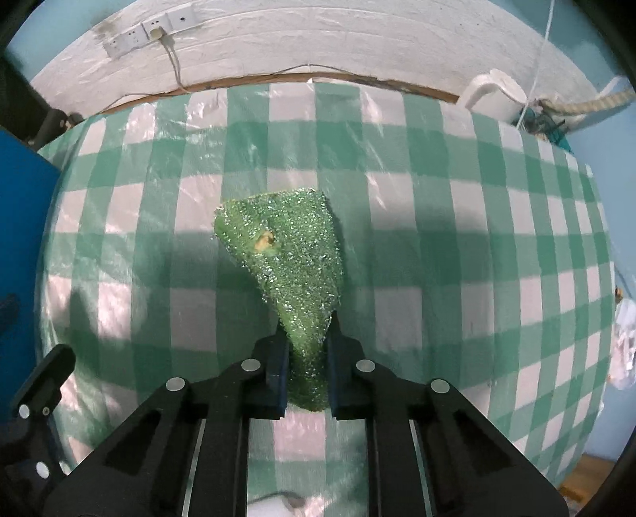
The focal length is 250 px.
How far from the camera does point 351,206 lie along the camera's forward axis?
13.6 cm

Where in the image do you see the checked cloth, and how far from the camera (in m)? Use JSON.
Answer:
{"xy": [457, 247], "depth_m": 0.134}

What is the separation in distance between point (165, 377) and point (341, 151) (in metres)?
0.172

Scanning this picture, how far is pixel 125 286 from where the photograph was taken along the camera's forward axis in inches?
4.86

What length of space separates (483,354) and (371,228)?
0.113m

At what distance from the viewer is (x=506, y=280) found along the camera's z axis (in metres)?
0.130

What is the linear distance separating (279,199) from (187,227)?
0.192 ft

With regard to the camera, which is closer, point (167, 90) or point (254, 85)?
point (254, 85)

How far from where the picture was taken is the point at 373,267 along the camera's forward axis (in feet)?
0.433

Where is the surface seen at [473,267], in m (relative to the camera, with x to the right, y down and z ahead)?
(0.107, 0.006, 0.132)

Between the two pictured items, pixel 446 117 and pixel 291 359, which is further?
pixel 446 117

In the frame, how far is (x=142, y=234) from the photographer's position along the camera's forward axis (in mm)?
130

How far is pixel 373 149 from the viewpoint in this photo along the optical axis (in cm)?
13.7

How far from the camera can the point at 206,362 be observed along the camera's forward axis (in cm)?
12.1

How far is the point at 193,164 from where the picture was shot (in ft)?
0.446

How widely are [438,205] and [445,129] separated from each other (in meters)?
0.058

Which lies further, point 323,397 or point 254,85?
point 254,85

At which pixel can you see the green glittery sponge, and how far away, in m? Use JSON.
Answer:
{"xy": [292, 275], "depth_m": 0.107}

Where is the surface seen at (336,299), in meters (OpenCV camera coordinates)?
(0.014, 0.020, 0.114)
